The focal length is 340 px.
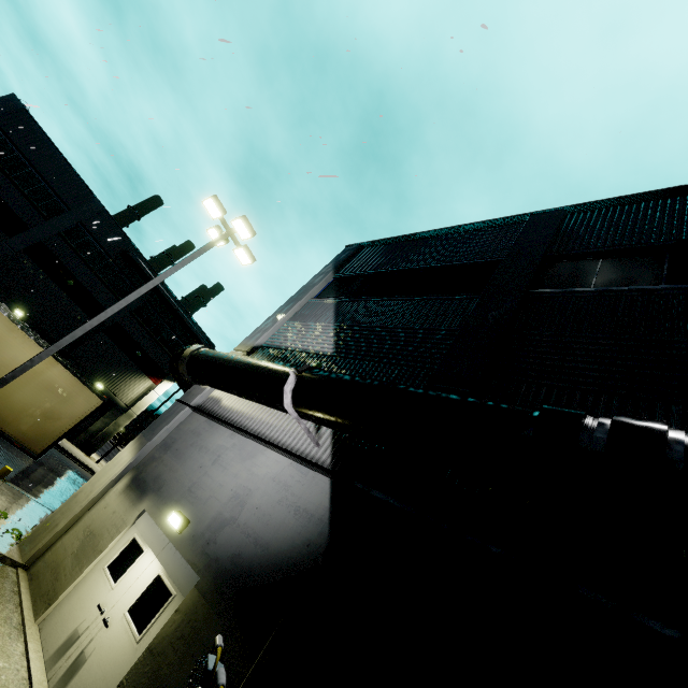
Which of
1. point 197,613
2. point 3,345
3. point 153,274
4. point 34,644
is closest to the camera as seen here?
point 197,613

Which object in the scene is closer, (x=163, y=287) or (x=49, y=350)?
(x=49, y=350)

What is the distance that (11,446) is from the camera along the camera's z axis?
657 inches

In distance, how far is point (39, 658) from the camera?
6.03m

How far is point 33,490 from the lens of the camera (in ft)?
45.1

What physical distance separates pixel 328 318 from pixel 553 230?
277 inches

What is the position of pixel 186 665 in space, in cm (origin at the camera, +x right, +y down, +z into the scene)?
(-225, 459, 491)

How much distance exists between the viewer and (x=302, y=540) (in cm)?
566

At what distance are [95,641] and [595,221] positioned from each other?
14.4 metres

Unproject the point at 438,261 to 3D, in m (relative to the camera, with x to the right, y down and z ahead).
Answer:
(3.14, -2.75, 11.49)

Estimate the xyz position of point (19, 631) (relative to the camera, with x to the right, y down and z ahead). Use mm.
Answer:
(-5973, 5300, 6340)

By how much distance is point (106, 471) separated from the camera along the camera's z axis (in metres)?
9.59

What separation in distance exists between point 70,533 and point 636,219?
16060mm

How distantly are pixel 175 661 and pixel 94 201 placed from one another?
3512 centimetres

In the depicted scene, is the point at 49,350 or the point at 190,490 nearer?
the point at 190,490

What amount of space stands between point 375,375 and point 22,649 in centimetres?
815

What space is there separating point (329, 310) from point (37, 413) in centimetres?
1064

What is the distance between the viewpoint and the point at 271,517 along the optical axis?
247 inches

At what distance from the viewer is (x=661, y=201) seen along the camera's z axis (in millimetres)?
8773

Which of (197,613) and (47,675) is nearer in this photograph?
(197,613)

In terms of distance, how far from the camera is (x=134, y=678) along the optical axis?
16.6 feet

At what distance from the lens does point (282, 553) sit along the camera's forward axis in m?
5.64

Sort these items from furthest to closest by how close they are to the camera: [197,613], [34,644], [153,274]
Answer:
1. [153,274]
2. [34,644]
3. [197,613]
